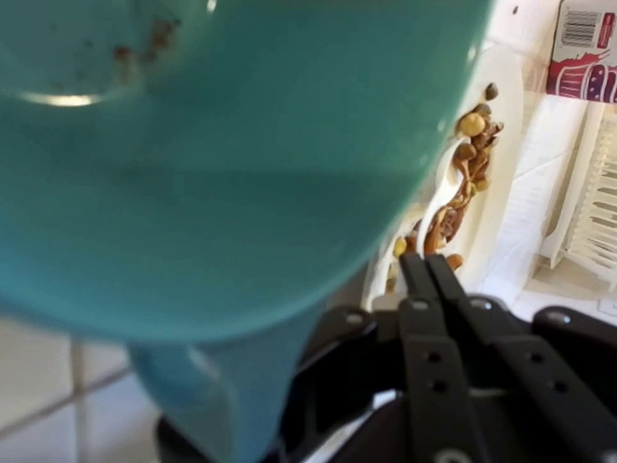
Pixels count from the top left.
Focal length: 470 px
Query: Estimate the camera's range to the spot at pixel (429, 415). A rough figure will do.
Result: 8 cm
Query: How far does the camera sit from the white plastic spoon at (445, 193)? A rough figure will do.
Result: 27 cm
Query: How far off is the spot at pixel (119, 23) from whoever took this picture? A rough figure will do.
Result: 9 cm
